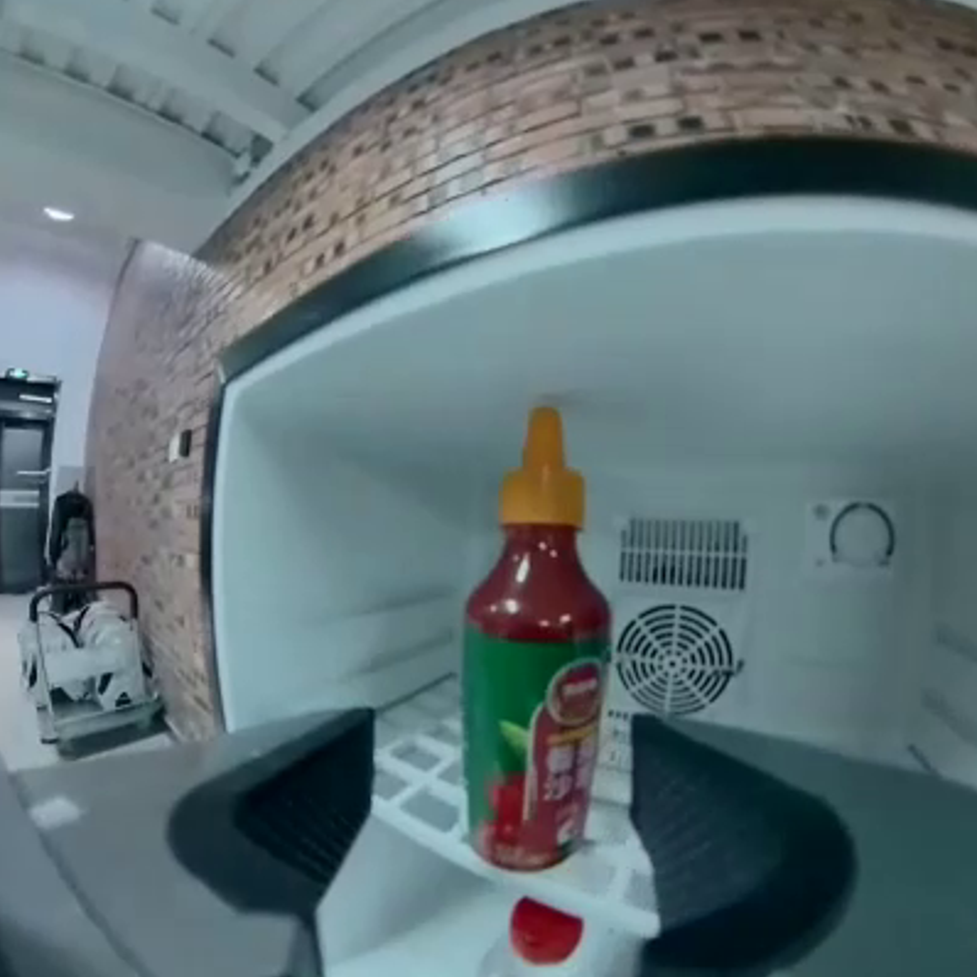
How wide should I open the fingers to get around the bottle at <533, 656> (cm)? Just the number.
4.8
